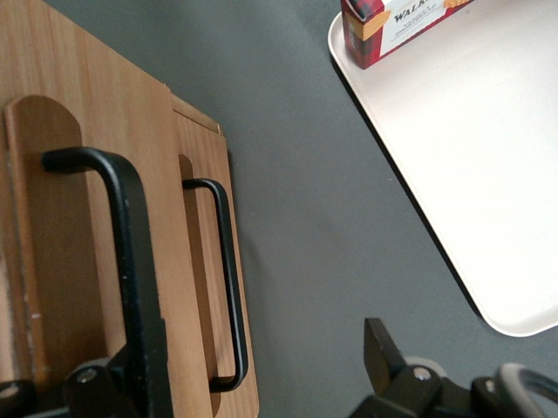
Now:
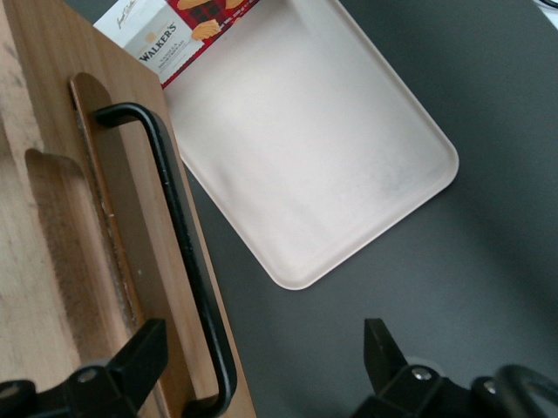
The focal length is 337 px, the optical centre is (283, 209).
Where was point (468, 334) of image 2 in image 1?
out of view
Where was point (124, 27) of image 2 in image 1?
out of view
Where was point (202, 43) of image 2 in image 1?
[444, 13]
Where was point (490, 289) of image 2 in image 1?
out of view
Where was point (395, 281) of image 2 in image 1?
out of view
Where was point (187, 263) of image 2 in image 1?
moved
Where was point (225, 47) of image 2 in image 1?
[466, 22]
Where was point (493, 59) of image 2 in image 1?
out of view
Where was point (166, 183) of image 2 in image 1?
moved
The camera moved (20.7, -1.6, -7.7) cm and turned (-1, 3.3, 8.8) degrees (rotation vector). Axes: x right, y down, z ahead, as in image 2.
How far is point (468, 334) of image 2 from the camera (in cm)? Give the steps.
Same point in image 1: out of view, so can't triangulate
Estimated depth ≈ 40.6 cm
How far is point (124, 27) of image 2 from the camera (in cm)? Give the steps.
Same point in image 1: out of view, so can't triangulate
Estimated depth ≈ 33.0 cm
